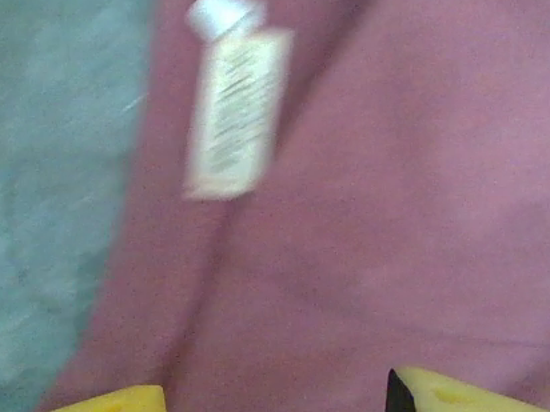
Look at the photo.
In the frame, is the cream care label to the right or to the left of the maroon tee?
Answer: Left.
In a straight line, is the small white tag more than 20 cm from where the gripper's fingertips are? Reply YES or NO.
Answer: NO.
Moving forward 3.8 cm, would the gripper's fingertips stop short of the cream care label? Reply YES or NO.
Answer: YES.
Picture-wise, does getting the small white tag to the maroon tee require moving it down or up?
Answer: Down.
The direction from the cream care label to the small white tag in the image: down or up?
Answer: Up.
